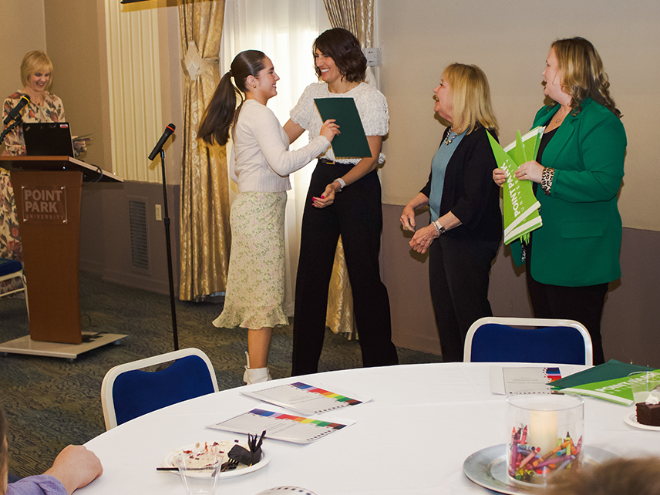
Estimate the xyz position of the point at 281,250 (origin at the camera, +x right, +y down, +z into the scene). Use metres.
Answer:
(-0.24, 0.01, 3.81)

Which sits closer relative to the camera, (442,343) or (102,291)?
(442,343)

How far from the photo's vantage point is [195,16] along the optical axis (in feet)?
18.2

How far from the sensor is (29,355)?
15.2 ft

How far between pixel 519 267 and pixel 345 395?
2427 millimetres

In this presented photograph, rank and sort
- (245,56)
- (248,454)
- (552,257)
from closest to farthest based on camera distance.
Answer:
(248,454)
(552,257)
(245,56)

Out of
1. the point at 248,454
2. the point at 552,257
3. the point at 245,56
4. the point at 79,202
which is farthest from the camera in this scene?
the point at 79,202

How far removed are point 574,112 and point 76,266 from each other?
2.88 m

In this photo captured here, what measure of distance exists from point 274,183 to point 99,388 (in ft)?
4.64

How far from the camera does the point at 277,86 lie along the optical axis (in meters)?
5.18

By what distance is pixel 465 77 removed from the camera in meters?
3.43

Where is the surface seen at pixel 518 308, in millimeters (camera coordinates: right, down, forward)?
(1000, 320, 4115)

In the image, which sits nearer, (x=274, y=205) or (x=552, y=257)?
(x=552, y=257)

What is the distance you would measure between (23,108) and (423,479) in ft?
15.3

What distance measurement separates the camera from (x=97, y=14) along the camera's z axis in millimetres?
6623

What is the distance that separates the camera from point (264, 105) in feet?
12.0

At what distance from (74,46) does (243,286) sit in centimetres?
432

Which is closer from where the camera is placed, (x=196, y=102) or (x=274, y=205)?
(x=274, y=205)

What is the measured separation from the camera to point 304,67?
199 inches

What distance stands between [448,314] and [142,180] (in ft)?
11.9

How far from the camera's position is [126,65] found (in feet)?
20.8

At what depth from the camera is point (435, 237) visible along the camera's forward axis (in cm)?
349

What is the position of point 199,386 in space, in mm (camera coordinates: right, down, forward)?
(-367, 390, 2176)
